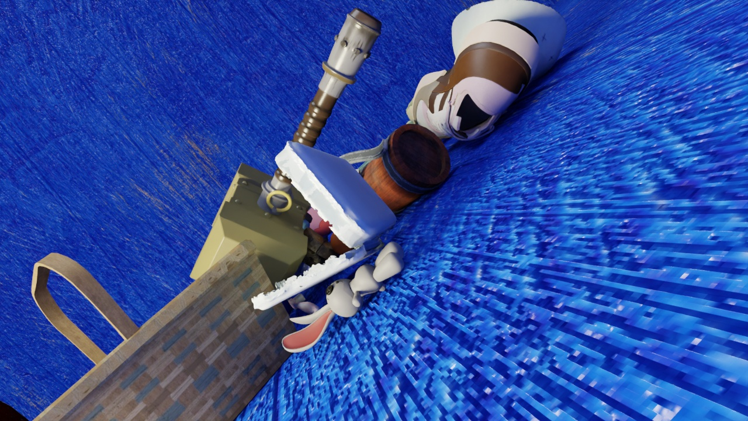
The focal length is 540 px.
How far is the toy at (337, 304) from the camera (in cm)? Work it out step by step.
Edges: (282, 345), (403, 253)
True span across the view: about 11.3 cm
Span in pixels = sqrt((403 - 282)^2 + (345 - 253)^2) = 152 px
Depth = focal length * true span / span in pixels = 540 * 11.3 / 152 = 40.1 cm
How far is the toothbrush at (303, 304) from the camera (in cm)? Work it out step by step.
Edges: (287, 299), (319, 308)
True span across the view: about 3.5 cm
Span in pixels = sqrt((319 - 287)^2 + (308 - 299)^2) = 33 px
Depth = focal length * true span / span in pixels = 540 * 3.5 / 33 = 57.3 cm
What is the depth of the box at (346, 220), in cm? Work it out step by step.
Edges: (289, 141), (289, 298)
True span across the view: about 13.7 cm
Span in pixels = 298 - 141 = 157 px
Depth = focal length * true span / span in pixels = 540 * 13.7 / 157 = 47.1 cm
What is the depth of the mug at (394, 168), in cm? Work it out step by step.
Edges: (368, 183), (439, 138)
True span across the view: about 10.1 cm
Span in pixels = sqrt((439 - 368)^2 + (183 - 138)^2) = 84 px
Depth = focal length * true span / span in pixels = 540 * 10.1 / 84 = 64.9 cm
